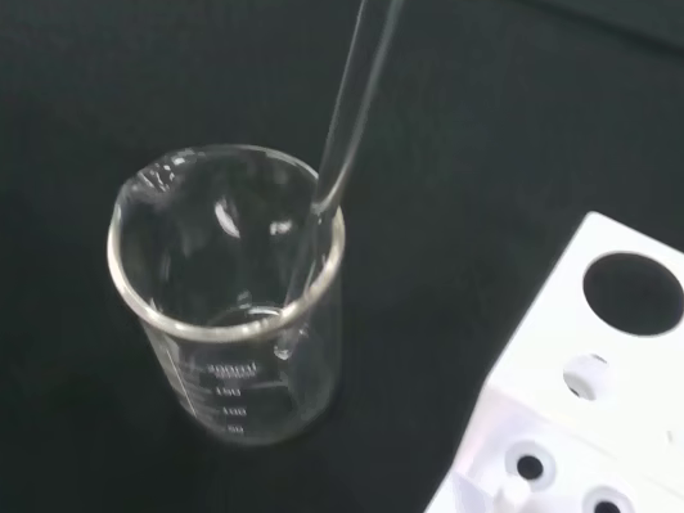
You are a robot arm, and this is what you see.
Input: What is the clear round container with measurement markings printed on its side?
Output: It is a glass beaker.
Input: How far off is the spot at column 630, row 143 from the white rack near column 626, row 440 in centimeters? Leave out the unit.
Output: 20.7
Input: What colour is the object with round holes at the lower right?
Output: White
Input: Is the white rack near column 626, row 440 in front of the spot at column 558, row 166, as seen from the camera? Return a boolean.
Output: true
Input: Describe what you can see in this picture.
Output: A clear glass beaker with a glass rod leaning in it stands on a dark surface. Part of a white rack with round holes is visible at the lower right.
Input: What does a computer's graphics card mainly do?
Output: It mainly processes and produces the images shown on the screen.
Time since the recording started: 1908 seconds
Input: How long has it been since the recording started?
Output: It has been 1908 seconds since the recording started.
